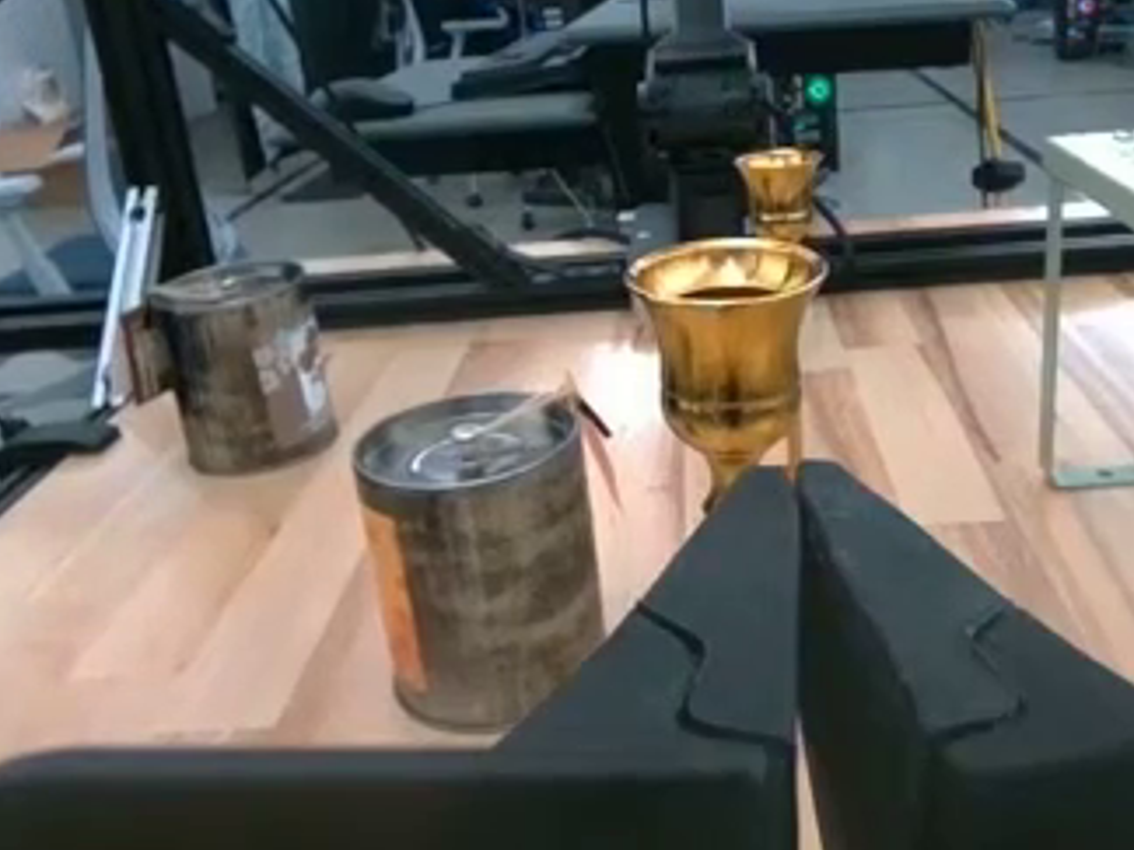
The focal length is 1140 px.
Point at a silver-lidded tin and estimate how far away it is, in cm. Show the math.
Pixel: (470, 463)
Endpoints: (379, 578), (593, 543)
Size in pixels = sqrt((593 - 379)**2 + (578 - 543)**2) = 217 px
Physical size ~ 6.8 cm
Depth = focal length * physical size / size in pixels = 1140 * 6.8 / 217 = 35.7 cm
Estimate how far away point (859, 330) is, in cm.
69.3
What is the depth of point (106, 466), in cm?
59.1
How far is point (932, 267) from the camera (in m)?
0.77
